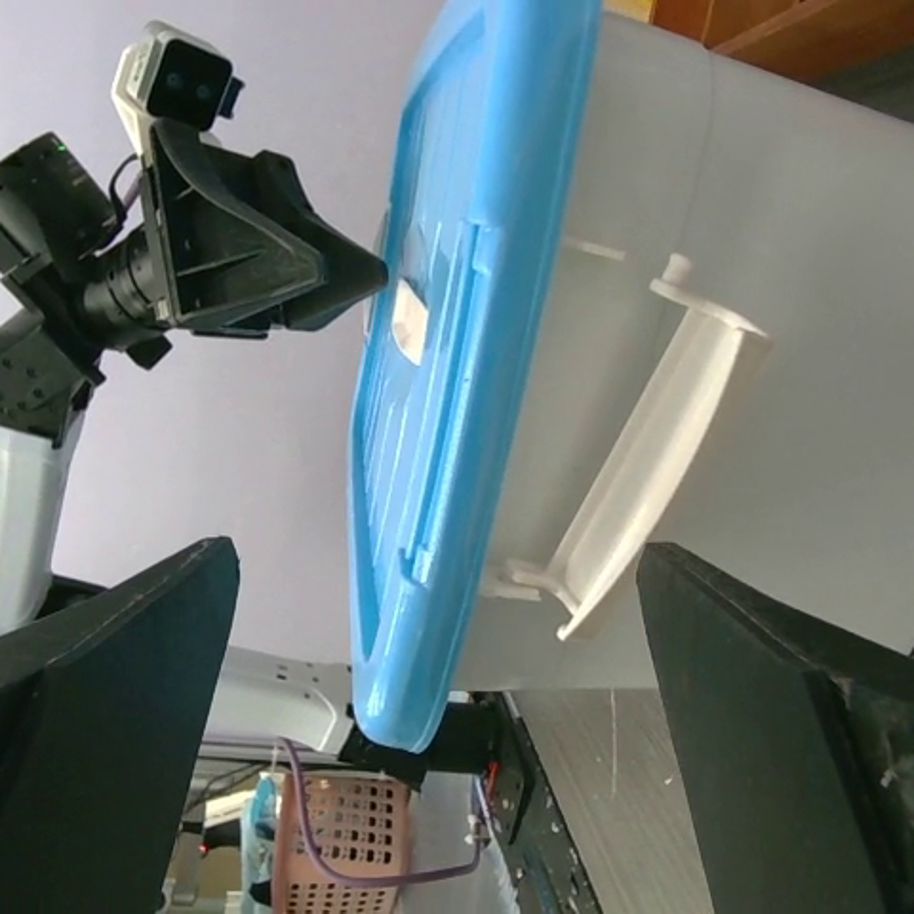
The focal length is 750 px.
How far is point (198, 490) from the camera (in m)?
0.900
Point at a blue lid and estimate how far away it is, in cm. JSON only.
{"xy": [501, 80], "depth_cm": 16.1}
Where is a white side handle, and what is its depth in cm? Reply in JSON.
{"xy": [713, 353], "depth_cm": 16.5}
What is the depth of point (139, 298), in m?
0.403
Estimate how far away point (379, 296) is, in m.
0.434
